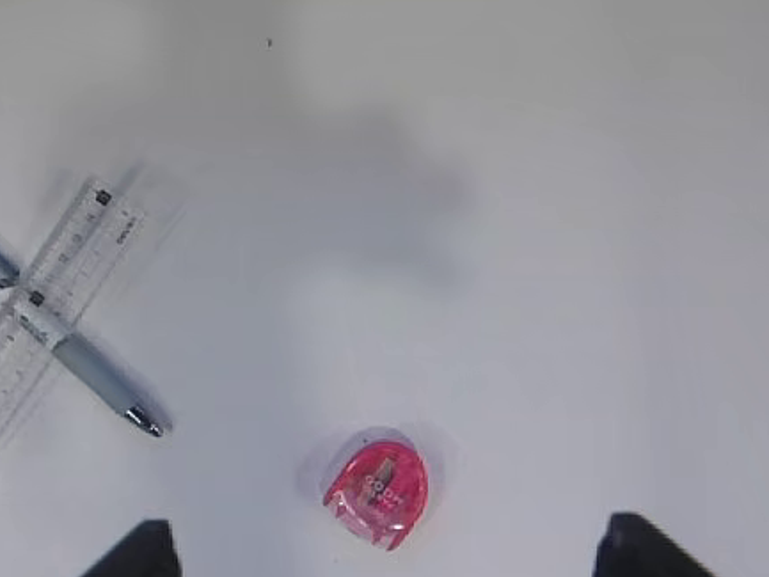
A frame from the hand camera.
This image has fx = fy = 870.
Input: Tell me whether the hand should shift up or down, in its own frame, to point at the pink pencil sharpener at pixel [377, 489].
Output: Down.
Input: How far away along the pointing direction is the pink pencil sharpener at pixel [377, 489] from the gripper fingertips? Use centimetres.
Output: ~19.7 centimetres.
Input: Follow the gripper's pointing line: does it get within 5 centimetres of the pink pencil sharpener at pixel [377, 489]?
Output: No.
